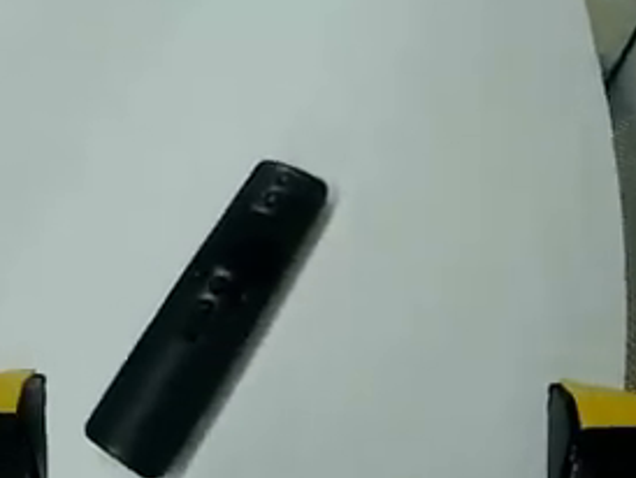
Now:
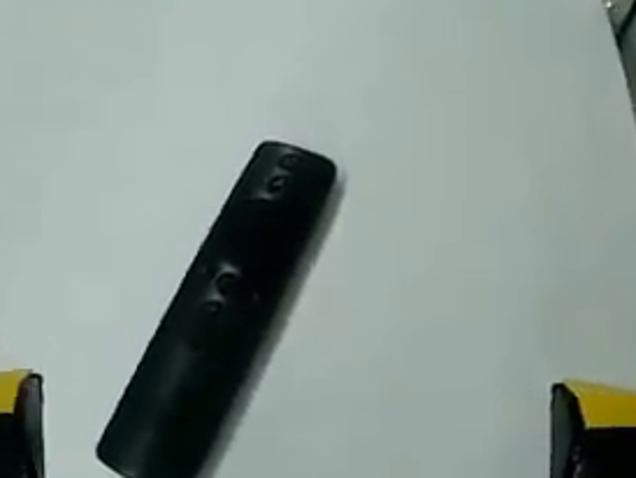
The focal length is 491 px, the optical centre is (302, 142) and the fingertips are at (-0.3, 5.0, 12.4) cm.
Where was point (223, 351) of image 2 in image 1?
[211, 344]
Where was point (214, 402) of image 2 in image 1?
[200, 390]
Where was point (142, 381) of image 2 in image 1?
[133, 368]
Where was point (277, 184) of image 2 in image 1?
[271, 199]
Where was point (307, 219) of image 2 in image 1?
[298, 231]
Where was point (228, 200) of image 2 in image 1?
[225, 212]
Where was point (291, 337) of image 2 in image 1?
[276, 338]
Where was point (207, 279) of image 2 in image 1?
[201, 281]
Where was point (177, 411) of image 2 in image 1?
[165, 397]
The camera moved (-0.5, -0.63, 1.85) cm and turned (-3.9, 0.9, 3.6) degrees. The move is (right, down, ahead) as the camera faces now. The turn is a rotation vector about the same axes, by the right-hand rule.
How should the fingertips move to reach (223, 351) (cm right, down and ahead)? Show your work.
Same point in image 1: (211, 344)
Lens distortion: noticeable, but triangulation still works here
Without the rotation = (211, 344) rotated by (3.9, -0.9, -3.6) degrees = (217, 312)
Shift in y = 312 - 351 = -39 px
Pixels from centre = 312 - 142 = 170 px
Depth = (focal length · move down - pixels from centre · move ahead) / shift = (491 · (-0.63) - 170 · 1.85) / (-39) = (-309.33 - 314.5) / (-39) = -623.83 / (-39) = 16.0 cm
Right of the camera ≈ -2.8 cm
Down from the camera ≈ 7.3 cm
Offset = (right, down, depth) - fingertips = (-2.8, 7.3, 16.0) - (-0.3, 5.0, 12.4) = (-2.5, 2.3, 3.6) cm
Between the fingers? no
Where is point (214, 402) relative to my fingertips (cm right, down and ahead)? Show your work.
Same point in image 1: (200, 390)
Lens distortion: noticeable, but triangulation still works here
Without the rotation = (200, 390) rotated by (3.9, -0.9, -3.6) degrees = (210, 356)
Shift in y = 356 - 402 = -46 px
Pixels from centre = 356 - 142 = 214 px
Depth = (focal length · move down - pixels from centre · move ahead) / shift = (491 · (-0.63) - 214 · 1.85) / (-46) = (-309.33 - 395.9) / (-46) = -705.23 / (-46) = 15.3 cm
Right of the camera ≈ -3.1 cm
Down from the camera ≈ 9.1 cm
Offset = (right, down, depth) - fingertips = (-3.1, 9.1, 15.3) - (-0.3, 5.0, 12.4) = (-2.8, 4.1, 2.9) cm
Between the fingers? no
